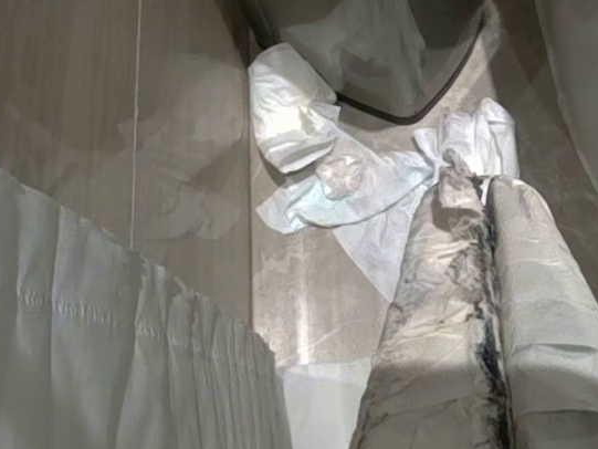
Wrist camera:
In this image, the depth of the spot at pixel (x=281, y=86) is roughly 0.736 m.
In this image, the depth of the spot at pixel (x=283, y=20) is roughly 0.668 m.
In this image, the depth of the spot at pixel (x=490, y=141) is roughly 0.699 m.
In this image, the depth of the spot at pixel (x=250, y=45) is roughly 0.795 m.
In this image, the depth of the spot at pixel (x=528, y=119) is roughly 0.734 m.
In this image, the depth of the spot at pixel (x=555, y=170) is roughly 0.710 m.
